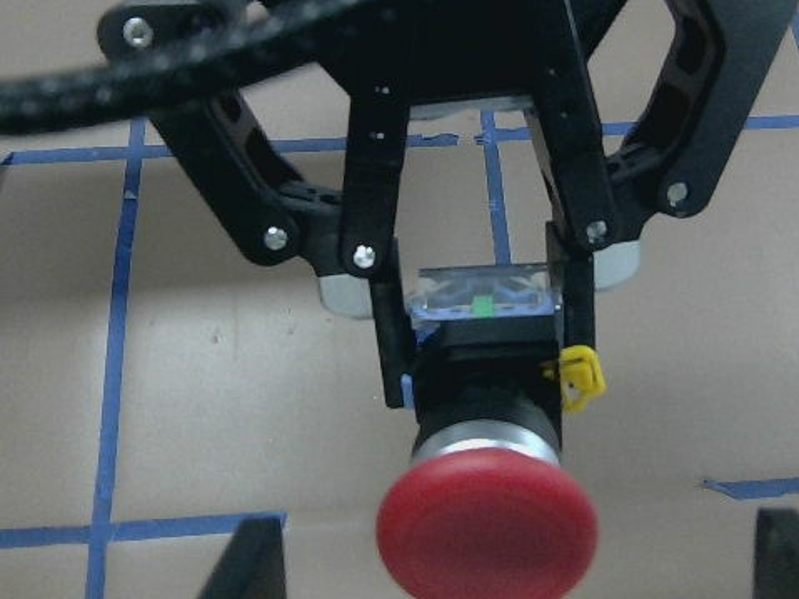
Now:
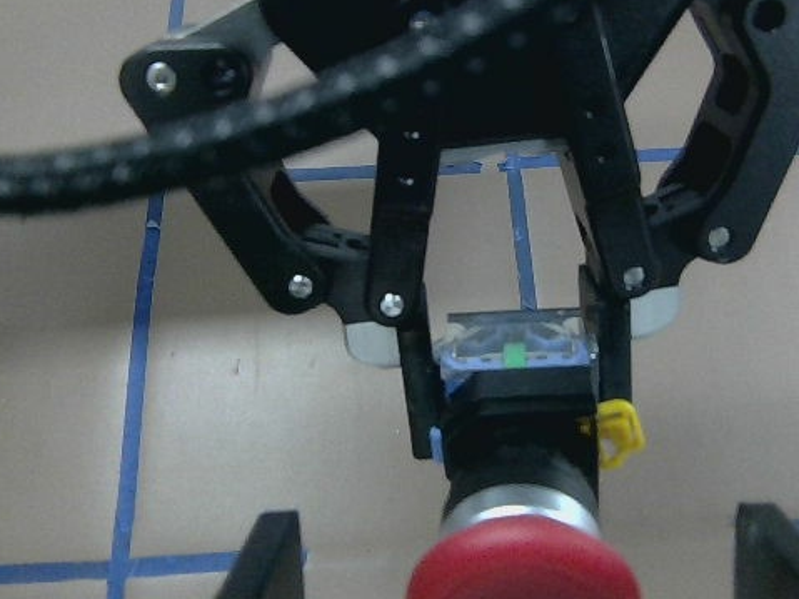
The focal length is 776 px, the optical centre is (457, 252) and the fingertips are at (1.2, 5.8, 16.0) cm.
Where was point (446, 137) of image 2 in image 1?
[416, 96]
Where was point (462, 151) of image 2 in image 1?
[432, 107]
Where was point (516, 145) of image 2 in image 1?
[485, 104]
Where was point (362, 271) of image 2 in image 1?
[336, 224]
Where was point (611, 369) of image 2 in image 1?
[575, 319]
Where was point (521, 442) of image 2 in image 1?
[486, 385]
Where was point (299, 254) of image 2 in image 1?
[274, 207]
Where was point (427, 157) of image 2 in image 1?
[398, 113]
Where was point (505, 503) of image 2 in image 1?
[470, 437]
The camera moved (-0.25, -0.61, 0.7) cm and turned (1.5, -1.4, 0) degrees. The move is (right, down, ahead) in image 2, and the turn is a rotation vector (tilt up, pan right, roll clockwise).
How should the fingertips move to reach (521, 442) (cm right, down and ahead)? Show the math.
Same point in image 1: (486, 385)
Lens distortion: small
With the camera's turn undone = (486, 385) rotated by (-1.5, 1.4, 0) degrees = (505, 406)
Shift in y = 406 - 442 = -36 px
Pixels from centre = 406 - 252 = 154 px
Depth = (focal length * move down - pixels from centre * move ahead) / shift = (776 * (-0.61) - 154 * 0.7) / (-36) = (-473.36 - 107.8) / (-36) = -581.16 / (-36) = 16.1 cm
Right of the camera = (x - centre x) * depth / focal length = (521 - 457) * 16.1 / 776 = 1.3 cm
Down from the camera = (y - centre y) * depth / focal length = (442 - 252) * 16.1 / 776 = 3.9 cm
Offset = (right, down, depth) - fingertips = (1.3, 3.9, 16.1) - (1.2, 5.8, 16.0) = (0.1, -1.9, 0.1) cm
Between the fingers? maybe
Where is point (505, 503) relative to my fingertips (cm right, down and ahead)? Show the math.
Same point in image 1: (470, 437)
Lens distortion: small
With the camera's turn undone = (470, 437) rotated by (-1.5, 1.4, 0) degrees = (489, 459)
Shift in y = 459 - 503 = -44 px
Pixels from centre = 459 - 252 = 207 px
Depth = (focal length * move down - pixels from centre * move ahead) / shift = (776 * (-0.61) - 207 * 0.7) / (-44) = (-473.36 - 144.9) / (-44) = -618.26 / (-44) = 14.1 cm
Right of the camera = (x - centre x) * depth / focal length = (505 - 457) * 14.1 / 776 = 0.9 cm
Down from the camera = (y - centre y) * depth / focal length = (503 - 252) * 14.1 / 776 = 4.6 cm
Offset = (right, down, depth) - fingertips = (0.9, 4.6, 14.1) - (1.2, 5.8, 16.0) = (-0.3, -1.2, -1.9) cm
Between the fingers? maybe
